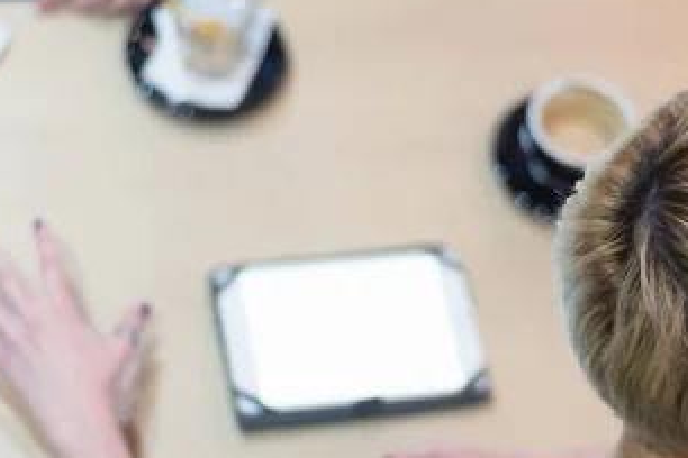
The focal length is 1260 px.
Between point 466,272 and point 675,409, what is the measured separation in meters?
0.31

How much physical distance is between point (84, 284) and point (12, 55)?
0.21 m

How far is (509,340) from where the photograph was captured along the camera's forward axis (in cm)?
99

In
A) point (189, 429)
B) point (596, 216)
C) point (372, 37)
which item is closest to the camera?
point (596, 216)

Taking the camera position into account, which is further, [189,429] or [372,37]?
[372,37]

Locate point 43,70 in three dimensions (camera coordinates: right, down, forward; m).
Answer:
(-0.25, -0.13, 1.04)

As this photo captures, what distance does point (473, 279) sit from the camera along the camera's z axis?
1.00 metres

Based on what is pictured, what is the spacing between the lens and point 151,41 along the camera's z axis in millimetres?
1058

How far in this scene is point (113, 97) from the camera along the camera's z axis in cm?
103

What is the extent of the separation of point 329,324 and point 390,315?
0.16ft

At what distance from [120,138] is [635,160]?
1.54ft

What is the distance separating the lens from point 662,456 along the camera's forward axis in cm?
78

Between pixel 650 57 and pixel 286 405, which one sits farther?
pixel 650 57

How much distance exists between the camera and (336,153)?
3.41ft

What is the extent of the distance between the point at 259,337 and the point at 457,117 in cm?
27

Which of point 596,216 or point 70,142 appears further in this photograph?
point 70,142

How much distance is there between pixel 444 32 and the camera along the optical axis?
3.62ft

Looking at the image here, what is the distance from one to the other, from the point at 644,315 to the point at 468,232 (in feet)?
1.16

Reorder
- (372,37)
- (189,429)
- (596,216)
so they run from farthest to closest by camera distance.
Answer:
1. (372,37)
2. (189,429)
3. (596,216)

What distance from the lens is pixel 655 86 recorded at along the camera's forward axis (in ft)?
3.62

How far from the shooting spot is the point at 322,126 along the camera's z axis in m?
1.05

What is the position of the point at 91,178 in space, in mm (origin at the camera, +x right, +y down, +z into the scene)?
(-201, -40, 1001)

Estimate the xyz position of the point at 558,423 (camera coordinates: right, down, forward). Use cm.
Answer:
(17, 15, 96)
